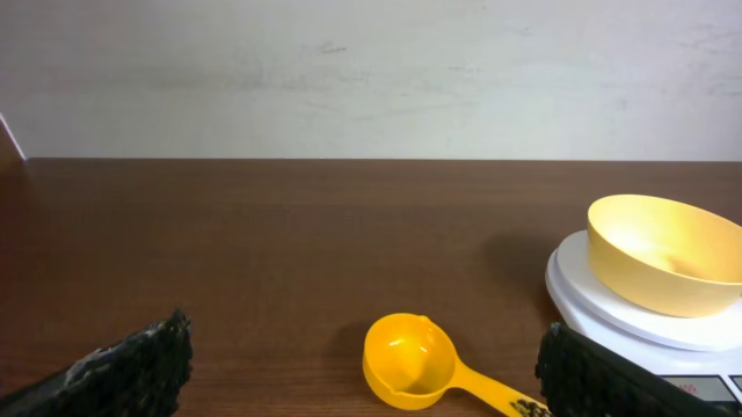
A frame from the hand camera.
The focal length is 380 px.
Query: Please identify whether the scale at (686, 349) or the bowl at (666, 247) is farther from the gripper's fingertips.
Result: the bowl
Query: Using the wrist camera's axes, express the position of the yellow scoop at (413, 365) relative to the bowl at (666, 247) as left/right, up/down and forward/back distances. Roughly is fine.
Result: left 234mm, then down 82mm, then back 56mm
